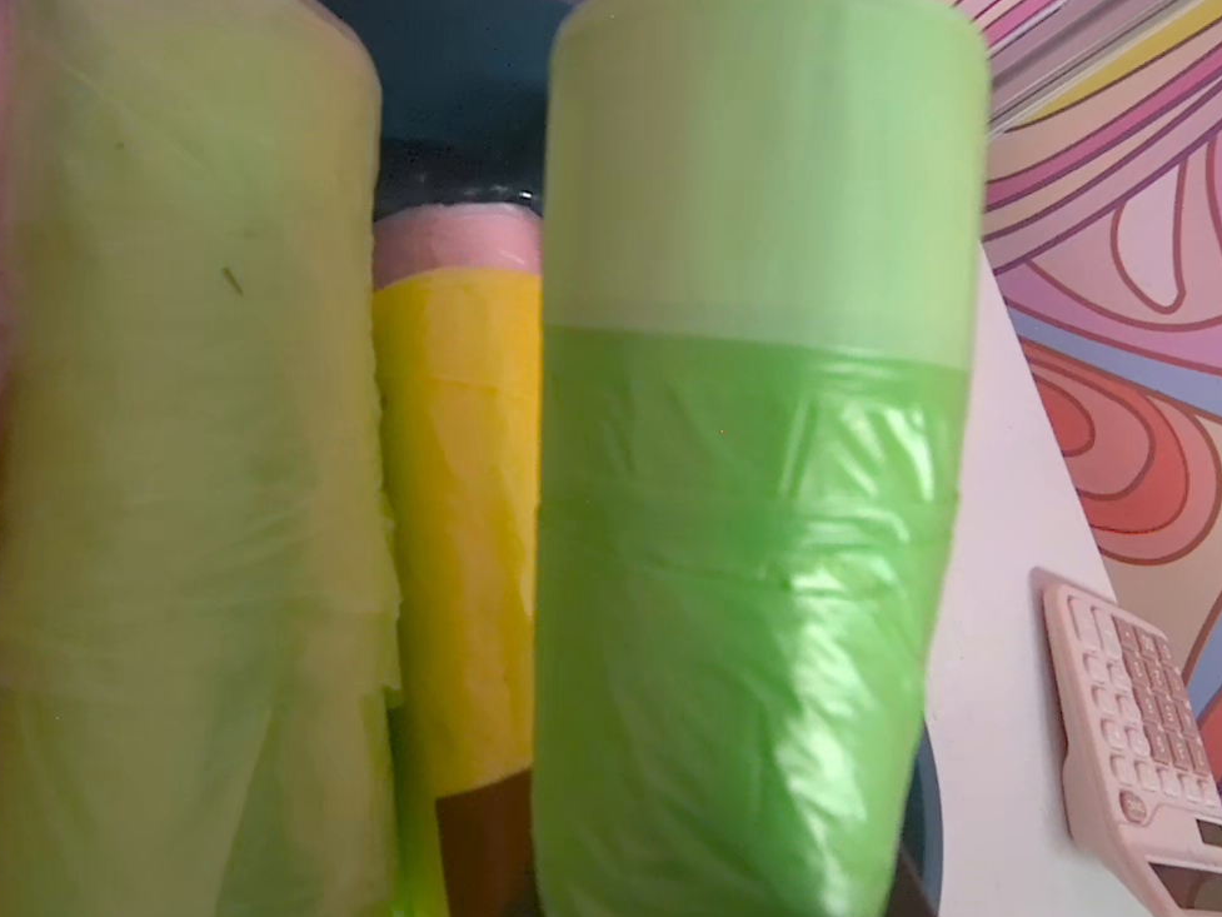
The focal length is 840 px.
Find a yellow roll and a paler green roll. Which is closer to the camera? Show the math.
Yellow roll: at (454, 319), depth ≈ 15.1 cm
Paler green roll: at (763, 194), depth ≈ 6.5 cm
Compare the depths: 6.5 < 15.1
Closer: paler green roll
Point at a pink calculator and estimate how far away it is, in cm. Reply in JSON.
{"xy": [1147, 813], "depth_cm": 37.0}
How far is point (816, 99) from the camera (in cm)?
6.5
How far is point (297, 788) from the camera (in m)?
0.110
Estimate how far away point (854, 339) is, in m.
0.066
